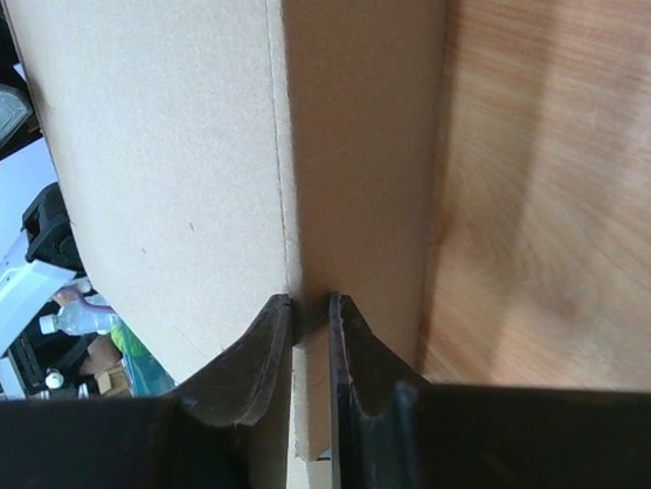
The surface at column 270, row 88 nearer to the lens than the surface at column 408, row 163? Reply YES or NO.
YES
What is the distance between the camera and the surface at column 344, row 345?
~9.9 centimeters
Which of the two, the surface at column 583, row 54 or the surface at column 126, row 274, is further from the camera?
the surface at column 126, row 274
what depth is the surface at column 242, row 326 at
~16.7 centimeters
